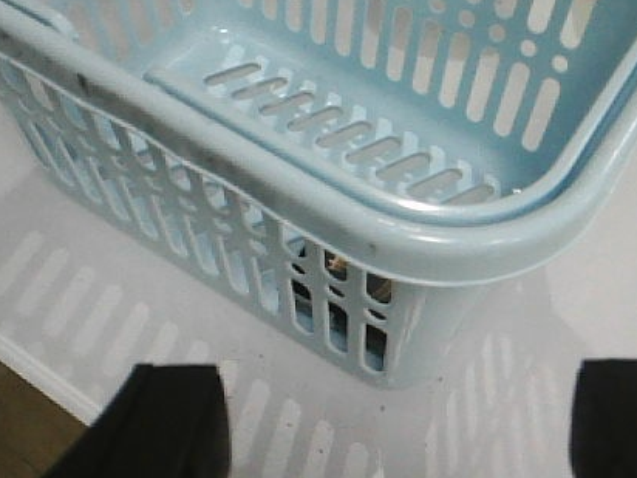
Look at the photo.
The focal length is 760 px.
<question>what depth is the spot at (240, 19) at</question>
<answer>About 51.0 centimeters</answer>
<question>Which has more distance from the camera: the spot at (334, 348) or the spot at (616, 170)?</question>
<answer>The spot at (334, 348)</answer>
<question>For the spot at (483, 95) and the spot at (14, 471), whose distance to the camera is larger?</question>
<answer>The spot at (14, 471)</answer>
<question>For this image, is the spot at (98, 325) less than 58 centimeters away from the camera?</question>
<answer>Yes</answer>
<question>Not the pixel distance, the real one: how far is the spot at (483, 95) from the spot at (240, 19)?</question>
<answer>About 17.2 centimeters</answer>
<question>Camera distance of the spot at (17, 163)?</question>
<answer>About 46.3 centimeters</answer>
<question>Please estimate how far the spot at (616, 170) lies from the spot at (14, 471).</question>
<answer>About 114.2 centimeters</answer>
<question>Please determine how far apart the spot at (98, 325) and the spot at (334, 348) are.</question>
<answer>About 12.5 centimeters</answer>
